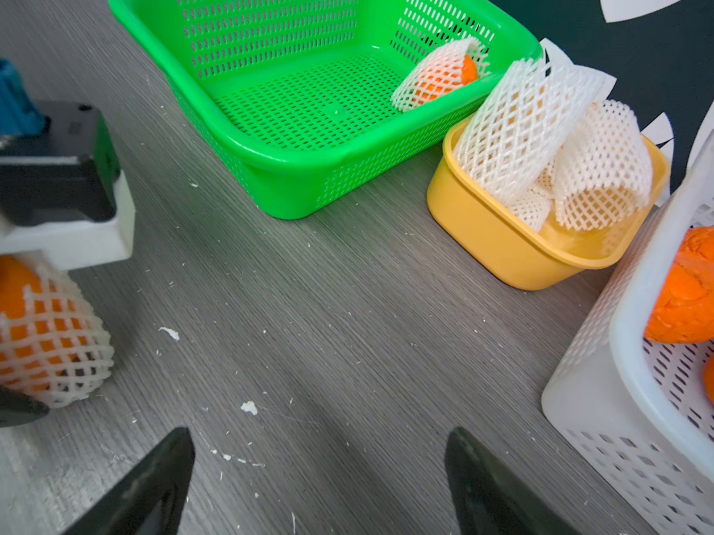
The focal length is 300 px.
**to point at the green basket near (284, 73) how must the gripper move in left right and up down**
Left by 0.054 metres; up by 0.127 metres

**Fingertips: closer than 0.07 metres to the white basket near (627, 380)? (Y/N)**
N

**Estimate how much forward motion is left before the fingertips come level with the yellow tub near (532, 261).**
Roughly 0.153 metres

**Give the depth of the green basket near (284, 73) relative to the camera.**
Roughly 0.380 metres

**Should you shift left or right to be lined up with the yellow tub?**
Right

